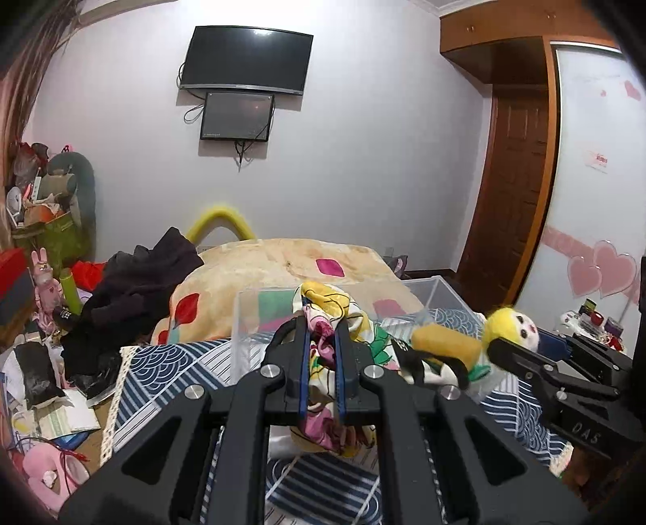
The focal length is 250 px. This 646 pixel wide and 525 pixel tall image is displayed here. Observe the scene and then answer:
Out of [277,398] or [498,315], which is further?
[498,315]

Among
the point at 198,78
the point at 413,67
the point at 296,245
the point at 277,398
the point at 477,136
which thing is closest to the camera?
the point at 277,398

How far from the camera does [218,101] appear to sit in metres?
1.062

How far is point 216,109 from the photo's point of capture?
3.542 feet

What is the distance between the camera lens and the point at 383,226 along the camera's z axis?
1.829 meters

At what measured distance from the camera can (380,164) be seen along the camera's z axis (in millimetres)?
1607

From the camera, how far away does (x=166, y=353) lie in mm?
234

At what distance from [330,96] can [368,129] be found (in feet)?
1.101

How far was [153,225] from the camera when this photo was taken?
1280 mm

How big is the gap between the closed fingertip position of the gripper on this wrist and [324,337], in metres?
0.019

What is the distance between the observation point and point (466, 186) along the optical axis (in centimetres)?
193.6

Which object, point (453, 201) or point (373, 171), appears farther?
point (453, 201)

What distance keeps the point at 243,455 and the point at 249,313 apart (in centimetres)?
22.2

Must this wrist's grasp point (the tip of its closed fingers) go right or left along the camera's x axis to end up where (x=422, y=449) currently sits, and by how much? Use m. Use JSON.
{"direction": "right", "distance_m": 0.025}

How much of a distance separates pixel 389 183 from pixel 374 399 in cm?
178.7

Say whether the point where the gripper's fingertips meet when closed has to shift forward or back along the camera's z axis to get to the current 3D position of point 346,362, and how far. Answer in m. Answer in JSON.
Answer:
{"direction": "back", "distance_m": 0.045}

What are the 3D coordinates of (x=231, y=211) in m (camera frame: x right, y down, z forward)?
(-0.554, -0.297, 1.409)

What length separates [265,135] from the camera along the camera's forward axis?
124.0 centimetres

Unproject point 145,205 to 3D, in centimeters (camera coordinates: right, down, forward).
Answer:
(-109.0, -33.9, 121.1)

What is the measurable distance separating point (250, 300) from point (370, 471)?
207 mm

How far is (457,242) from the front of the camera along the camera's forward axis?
218.6 cm

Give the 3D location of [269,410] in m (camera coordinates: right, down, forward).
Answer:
(-0.017, 0.046, 0.066)

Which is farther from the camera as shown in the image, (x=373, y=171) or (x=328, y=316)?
(x=373, y=171)

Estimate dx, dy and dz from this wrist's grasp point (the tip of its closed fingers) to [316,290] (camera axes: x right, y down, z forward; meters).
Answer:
(-0.003, -0.019, 0.003)

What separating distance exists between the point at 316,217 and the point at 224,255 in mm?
954

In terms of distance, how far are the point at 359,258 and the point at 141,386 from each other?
2.680ft

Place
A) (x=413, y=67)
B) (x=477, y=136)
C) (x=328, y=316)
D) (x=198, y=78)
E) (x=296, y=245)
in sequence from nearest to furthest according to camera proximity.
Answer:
(x=328, y=316)
(x=296, y=245)
(x=198, y=78)
(x=413, y=67)
(x=477, y=136)
